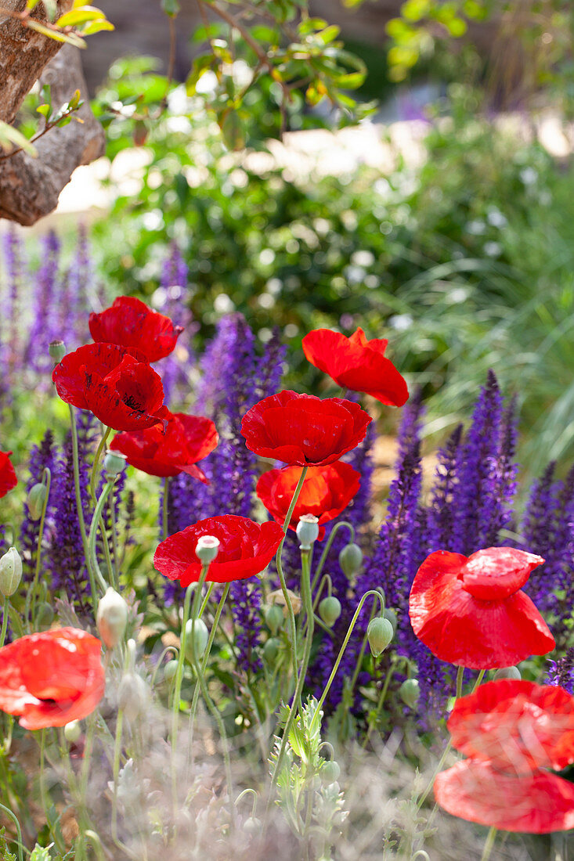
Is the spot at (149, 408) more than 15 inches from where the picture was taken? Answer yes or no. yes
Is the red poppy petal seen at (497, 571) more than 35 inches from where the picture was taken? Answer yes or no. no
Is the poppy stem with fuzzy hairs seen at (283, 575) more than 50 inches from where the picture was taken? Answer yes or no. no
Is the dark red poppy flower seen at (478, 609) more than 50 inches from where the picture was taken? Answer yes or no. no
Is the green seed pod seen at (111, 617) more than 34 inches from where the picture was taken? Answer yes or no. no
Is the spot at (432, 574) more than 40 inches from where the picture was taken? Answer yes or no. no
